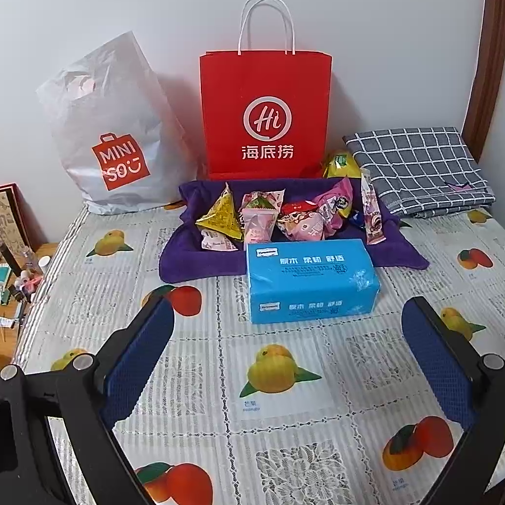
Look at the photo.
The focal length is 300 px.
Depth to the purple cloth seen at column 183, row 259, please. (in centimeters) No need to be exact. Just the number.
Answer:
38
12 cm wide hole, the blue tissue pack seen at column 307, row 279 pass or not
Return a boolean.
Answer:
True
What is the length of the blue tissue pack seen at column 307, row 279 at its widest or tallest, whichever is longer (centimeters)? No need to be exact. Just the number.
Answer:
15
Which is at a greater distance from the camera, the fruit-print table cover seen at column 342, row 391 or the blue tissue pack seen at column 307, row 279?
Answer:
blue tissue pack
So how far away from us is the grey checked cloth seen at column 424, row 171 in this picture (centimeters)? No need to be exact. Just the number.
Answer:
62
